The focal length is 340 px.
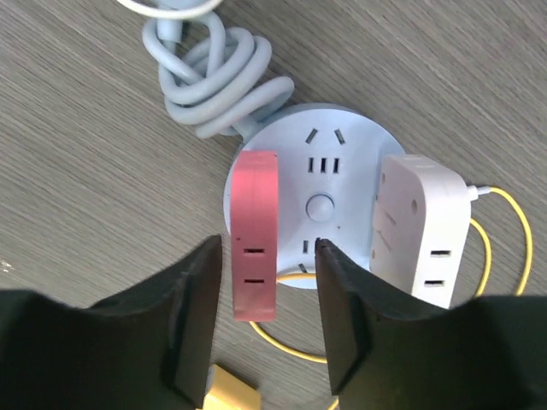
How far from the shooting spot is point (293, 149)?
16.2 cm

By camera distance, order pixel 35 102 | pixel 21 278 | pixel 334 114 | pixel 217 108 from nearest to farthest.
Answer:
pixel 217 108 → pixel 334 114 → pixel 35 102 → pixel 21 278

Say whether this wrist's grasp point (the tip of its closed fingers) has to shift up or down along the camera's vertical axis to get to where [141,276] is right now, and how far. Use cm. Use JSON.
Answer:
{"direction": "down", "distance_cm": 2.9}

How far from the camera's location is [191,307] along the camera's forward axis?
0.302 feet

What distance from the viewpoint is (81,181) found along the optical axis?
0.195 m

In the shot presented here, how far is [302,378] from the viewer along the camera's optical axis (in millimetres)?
250

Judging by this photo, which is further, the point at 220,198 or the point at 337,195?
the point at 220,198

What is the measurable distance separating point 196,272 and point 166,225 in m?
0.115

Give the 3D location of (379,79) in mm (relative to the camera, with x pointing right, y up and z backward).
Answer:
(57, 68, -182)

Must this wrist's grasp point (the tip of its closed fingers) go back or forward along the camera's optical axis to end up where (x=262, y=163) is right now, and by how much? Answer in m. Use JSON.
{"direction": "back", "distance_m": 0.026}

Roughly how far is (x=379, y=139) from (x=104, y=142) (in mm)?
149

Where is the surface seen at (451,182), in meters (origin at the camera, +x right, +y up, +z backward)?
(0.062, 0.008, -0.117)

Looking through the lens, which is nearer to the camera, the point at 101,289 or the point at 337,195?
the point at 337,195

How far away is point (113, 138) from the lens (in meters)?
0.187

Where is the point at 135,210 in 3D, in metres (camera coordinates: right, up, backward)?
(-0.084, -0.004, -0.201)

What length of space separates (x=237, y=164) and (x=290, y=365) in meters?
0.183

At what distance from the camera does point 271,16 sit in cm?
17.0

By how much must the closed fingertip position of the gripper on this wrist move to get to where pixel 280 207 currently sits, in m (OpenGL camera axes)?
(0.006, 0.017, -0.023)

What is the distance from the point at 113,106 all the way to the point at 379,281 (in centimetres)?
16.5

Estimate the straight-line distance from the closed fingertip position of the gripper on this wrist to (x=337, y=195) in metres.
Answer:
0.047

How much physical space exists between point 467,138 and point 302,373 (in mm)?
196

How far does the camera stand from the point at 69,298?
220mm

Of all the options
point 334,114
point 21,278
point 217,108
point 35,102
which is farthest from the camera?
point 21,278

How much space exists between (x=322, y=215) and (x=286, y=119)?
0.173ft

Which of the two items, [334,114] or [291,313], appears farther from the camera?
[291,313]

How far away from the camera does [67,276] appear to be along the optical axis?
215 millimetres

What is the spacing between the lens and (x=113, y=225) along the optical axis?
0.670 ft
